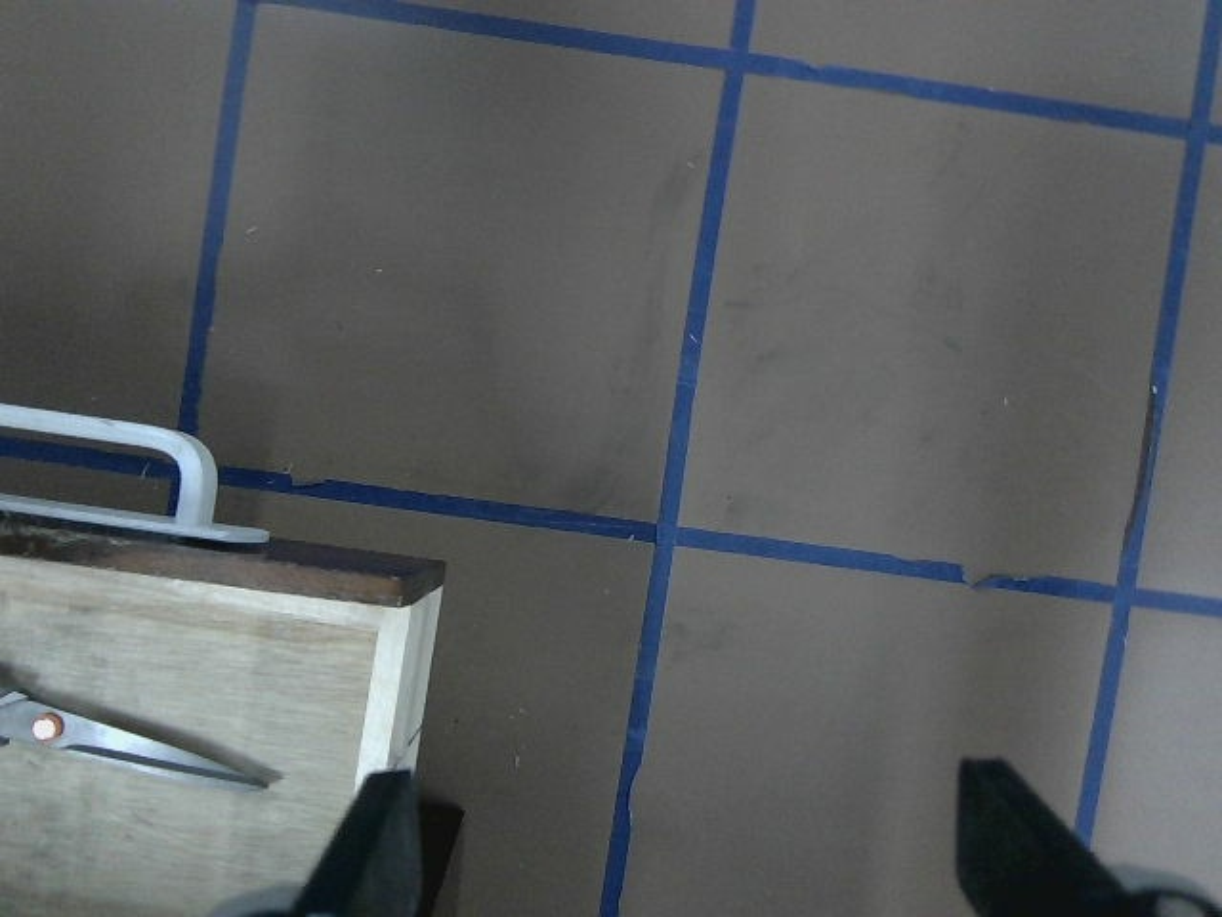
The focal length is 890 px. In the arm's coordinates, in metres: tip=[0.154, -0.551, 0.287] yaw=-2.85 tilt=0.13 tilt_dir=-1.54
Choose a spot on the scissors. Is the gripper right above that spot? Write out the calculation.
Scissors: pixel (35, 725)
Spot straight below the gripper: (626, 591)
Offset right in the picture ≈ -0.215 m
Offset up in the picture ≈ -0.026 m
Picture right, in the arm's axes = (cos(yaw), sin(yaw)) = (cos(-2.85), sin(-2.85)) = (-0.958, -0.287)
Picture up, in the arm's axes = (-sin(yaw), cos(yaw)) = (0.287, -0.958)
Move = offset right × picture right + offset up × picture up = -0.215 × (-0.958, -0.287) + (-0.026) × (0.287, -0.958) = (0.199, 0.087) m
Target = tip + move = (0.154, -0.551) + (0.199, 0.087) = (0.353, -0.464) m
Distance to move = √(0.199² + 0.087²) = 0.217 m
Lined up (within 0.02 m)? 0.217 ≥ 0.02, so no
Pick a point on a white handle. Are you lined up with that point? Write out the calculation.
White handle: pixel (197, 469)
Spot straight below the gripper: (626, 591)
Offset right in the picture ≈ -0.144 m
Offset up in the picture ≈ 0.063 m
Picture right, in the arm's axes = (cos(yaw), sin(yaw)) = (cos(-2.85), sin(-2.85)) = (-0.958, -0.287)
Picture up, in the arm's axes = (-sin(yaw), cos(yaw)) = (0.287, -0.958)
Move = offset right × picture right + offset up × picture up = -0.144 × (-0.958, -0.287) + 0.063 × (0.287, -0.958) = (0.156, -0.019) m
Target = tip + move = (0.154, -0.551) + (0.156, -0.019) = (0.310, -0.570) m
Distance to move = √(0.156² + (-0.019)²) = 0.157 m
Lined up (within 0.02 m)? 0.157 ≥ 0.02, so no
